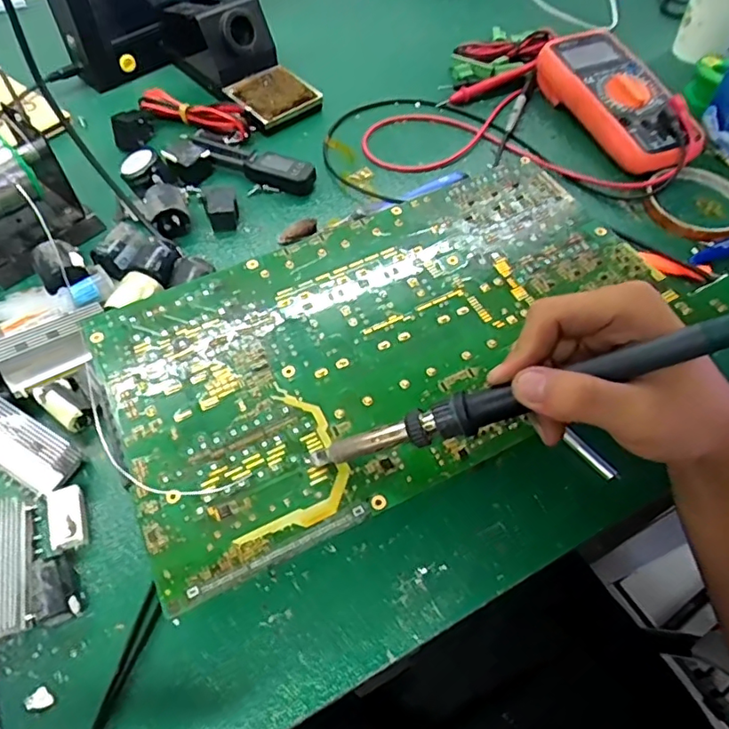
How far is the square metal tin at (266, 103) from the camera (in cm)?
53.0
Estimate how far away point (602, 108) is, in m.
0.495
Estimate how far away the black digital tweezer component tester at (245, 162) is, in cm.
47.7
